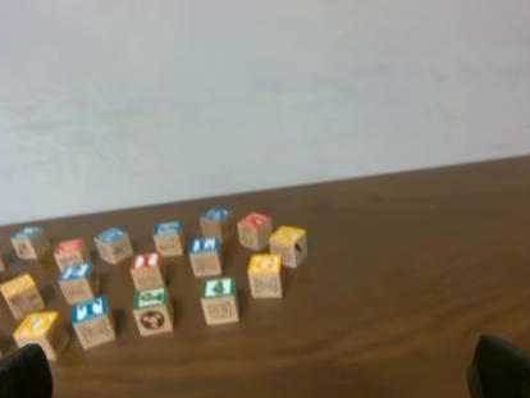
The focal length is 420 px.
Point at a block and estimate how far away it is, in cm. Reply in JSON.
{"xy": [92, 319], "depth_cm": 36.1}
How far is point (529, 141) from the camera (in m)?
0.612
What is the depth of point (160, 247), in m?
0.488
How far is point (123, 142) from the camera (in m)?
0.590
